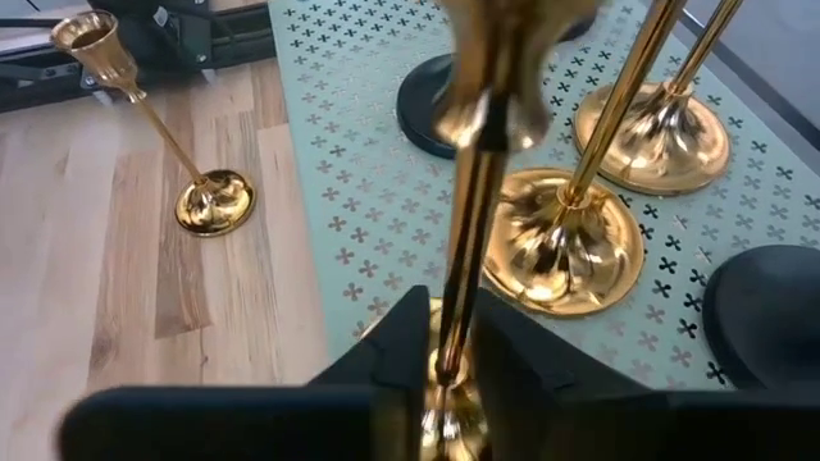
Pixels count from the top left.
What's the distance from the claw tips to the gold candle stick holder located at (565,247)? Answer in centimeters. 5.8
